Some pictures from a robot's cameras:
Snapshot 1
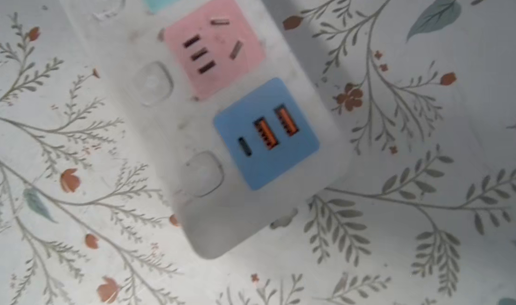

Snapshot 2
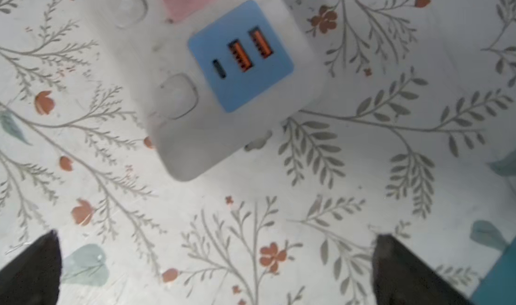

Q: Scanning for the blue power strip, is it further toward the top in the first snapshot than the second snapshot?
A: no
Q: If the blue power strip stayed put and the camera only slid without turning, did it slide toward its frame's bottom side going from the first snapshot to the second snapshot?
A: yes
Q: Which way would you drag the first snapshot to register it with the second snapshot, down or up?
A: up
